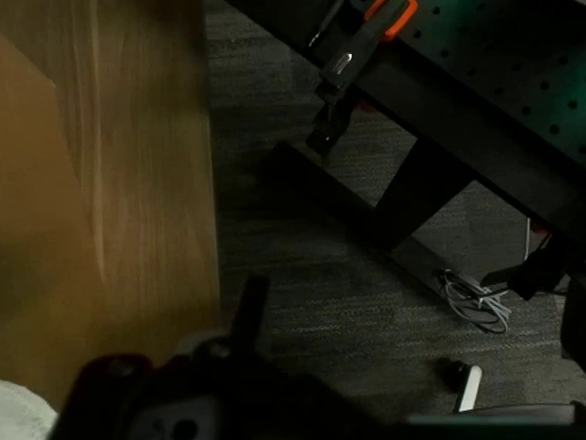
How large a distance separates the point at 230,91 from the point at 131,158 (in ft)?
2.655

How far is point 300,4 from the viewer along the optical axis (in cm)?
44.3

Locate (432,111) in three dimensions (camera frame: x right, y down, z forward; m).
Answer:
(0.108, -0.084, 0.421)

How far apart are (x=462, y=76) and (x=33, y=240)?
0.342 meters

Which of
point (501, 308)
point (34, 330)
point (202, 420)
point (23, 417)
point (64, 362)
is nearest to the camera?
point (202, 420)

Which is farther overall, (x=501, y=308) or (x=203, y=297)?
(x=501, y=308)

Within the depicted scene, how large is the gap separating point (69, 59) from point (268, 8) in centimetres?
23.8

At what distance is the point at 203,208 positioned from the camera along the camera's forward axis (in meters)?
0.539

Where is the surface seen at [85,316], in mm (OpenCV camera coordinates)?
(-172, 80, 466)

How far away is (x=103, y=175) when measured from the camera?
1.788 feet

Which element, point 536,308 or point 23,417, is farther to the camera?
point 536,308

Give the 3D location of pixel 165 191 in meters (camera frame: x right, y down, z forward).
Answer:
(-0.124, -0.028, 0.542)

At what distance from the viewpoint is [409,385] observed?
1197 millimetres

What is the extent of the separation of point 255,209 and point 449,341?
1.729ft

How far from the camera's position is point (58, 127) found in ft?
1.769

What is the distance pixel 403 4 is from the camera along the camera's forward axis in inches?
16.33

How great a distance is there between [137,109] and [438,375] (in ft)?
3.010

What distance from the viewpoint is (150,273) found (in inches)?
20.77

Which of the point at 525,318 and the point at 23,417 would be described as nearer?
the point at 23,417

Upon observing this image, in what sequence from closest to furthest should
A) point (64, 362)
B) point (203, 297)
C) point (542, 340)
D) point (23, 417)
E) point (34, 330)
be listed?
point (23, 417) → point (34, 330) → point (64, 362) → point (203, 297) → point (542, 340)

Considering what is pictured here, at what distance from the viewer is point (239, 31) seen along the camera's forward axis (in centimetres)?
135.3

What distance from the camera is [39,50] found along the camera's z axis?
22.41 inches

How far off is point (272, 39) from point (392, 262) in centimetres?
61.6
